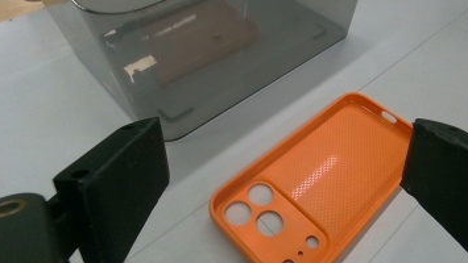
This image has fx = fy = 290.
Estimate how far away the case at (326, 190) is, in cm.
18.6
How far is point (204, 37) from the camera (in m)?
0.164
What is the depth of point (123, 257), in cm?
7.5
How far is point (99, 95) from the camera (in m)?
0.232
